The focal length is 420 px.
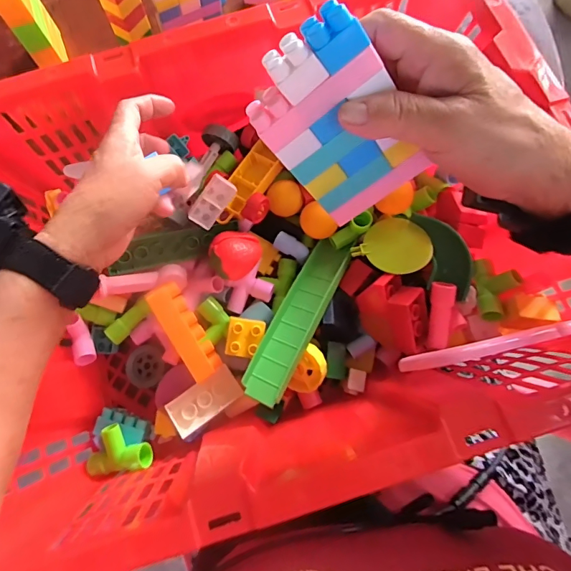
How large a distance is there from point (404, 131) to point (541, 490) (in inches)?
16.30

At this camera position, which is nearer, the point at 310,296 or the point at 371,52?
the point at 371,52

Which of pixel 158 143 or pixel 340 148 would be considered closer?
pixel 340 148

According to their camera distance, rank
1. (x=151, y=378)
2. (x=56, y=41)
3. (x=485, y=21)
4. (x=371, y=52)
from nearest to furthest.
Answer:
(x=371, y=52)
(x=485, y=21)
(x=151, y=378)
(x=56, y=41)

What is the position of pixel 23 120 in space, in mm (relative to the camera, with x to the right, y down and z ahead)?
(-229, -144, 323)

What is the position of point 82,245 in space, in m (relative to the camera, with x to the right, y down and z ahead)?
(-0.122, -0.025, 0.235)

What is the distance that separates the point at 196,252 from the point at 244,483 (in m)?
0.21

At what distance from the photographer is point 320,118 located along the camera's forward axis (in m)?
0.21

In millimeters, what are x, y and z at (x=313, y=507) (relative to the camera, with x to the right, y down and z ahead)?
(13, 121, 258)

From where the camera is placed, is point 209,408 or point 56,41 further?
point 56,41

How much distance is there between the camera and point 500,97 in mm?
191

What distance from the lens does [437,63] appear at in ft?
0.64

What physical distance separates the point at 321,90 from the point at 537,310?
269 mm

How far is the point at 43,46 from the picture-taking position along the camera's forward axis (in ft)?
1.35

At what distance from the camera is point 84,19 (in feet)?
1.62

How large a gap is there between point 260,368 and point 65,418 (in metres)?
0.17

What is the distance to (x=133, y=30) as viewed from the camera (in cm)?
42.5

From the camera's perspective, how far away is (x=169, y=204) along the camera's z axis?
12.25 inches

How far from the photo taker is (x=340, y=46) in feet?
0.62

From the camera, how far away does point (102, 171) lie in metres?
0.24

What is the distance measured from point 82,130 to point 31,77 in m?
0.06

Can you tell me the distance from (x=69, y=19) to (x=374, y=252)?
1.665 feet

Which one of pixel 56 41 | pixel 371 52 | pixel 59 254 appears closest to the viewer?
pixel 371 52
